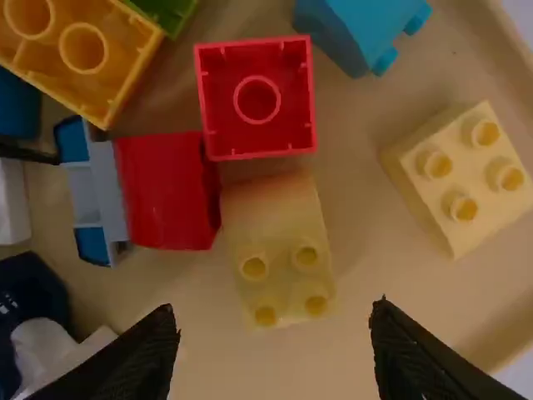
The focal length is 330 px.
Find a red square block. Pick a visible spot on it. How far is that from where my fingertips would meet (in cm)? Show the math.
Where the fingertips would meet: pixel (275, 321), depth ≈ 9.5 cm
Red square block: pixel (256, 99), depth ≈ 9.6 cm
Ahead = object depth - fingertip depth = 9.6 - 9.5 = 0.1 cm
Right of the fingertips ≈ -0.5 cm
Down from the fingertips ≈ -6.5 cm
Distance = √(ahead² + right² + down²) = √(0.1² + (-0.5)² + (-6.5)²) = 6.5 cm
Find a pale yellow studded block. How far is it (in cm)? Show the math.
Position in the image: (458, 178)
Opposite edges: (427, 122), (500, 228)
Size in the image = √((500 - 427)² + (228 - 122)²) = 129 px
Physical size ≈ 4.2 cm
Depth = focal length · physical size / size in the image = 330 · 4.2 / 129 = 10.7 cm
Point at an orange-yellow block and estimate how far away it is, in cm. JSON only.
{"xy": [84, 50], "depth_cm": 9.2}
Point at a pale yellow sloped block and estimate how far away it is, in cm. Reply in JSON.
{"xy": [279, 251], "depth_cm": 10.1}
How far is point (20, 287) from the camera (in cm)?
11.1
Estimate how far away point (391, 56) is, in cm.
10.0
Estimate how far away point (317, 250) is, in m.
0.100
